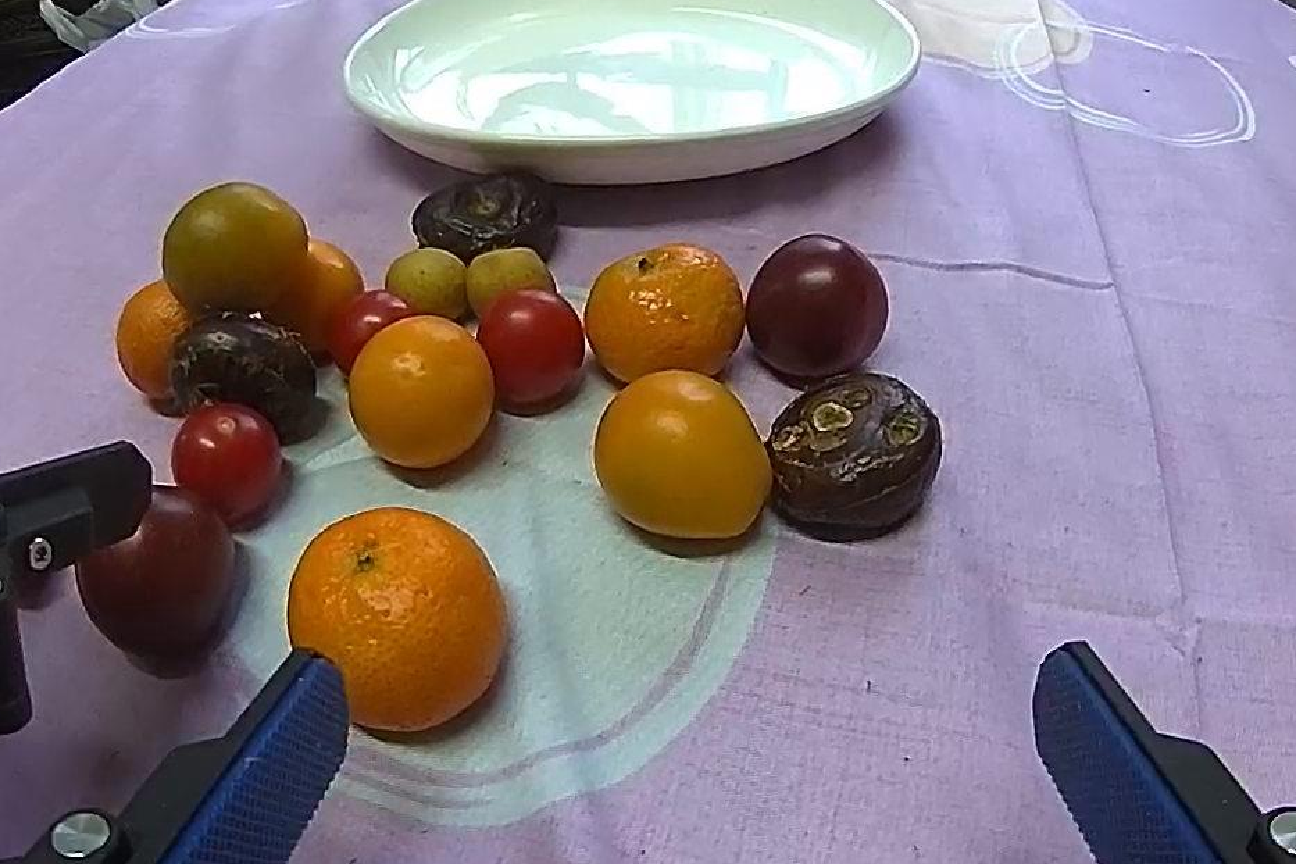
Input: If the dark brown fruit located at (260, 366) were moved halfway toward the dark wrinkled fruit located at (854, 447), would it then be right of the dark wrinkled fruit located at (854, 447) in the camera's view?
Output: No
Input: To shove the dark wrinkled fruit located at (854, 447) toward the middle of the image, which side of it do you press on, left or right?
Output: Right
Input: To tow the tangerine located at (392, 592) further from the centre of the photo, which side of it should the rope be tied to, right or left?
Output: Left
